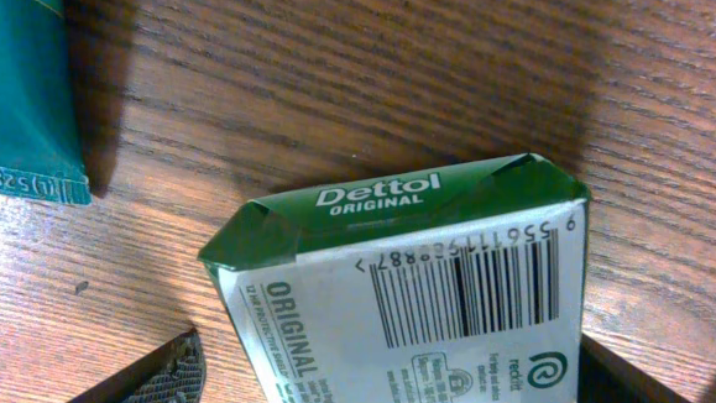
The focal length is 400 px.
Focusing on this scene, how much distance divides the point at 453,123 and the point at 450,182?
1.5cm

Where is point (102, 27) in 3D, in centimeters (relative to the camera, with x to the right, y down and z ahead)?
(-4.3, -2.9, 6.8)

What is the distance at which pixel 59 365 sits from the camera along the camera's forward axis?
10.1cm

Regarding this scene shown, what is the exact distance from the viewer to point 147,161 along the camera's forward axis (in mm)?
78

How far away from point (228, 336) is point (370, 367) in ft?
0.158

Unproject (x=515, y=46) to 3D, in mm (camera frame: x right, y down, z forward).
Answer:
(27, -26, 67)

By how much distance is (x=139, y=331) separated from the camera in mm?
95

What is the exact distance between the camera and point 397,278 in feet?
0.176

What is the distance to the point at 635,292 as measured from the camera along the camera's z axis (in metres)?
0.087

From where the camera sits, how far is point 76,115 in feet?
0.244

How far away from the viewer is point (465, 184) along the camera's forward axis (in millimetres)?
61

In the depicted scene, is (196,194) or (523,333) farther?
(196,194)

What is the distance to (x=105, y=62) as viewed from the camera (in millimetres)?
70

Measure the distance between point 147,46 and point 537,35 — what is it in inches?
2.59

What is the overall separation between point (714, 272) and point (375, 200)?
80 mm

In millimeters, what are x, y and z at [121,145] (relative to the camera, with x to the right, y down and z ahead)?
(-44, -11, 77)

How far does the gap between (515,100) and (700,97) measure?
33 mm

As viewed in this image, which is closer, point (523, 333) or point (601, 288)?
point (523, 333)

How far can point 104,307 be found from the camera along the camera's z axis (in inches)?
3.64

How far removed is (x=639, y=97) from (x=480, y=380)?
0.187 ft

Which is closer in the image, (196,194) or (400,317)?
(400,317)
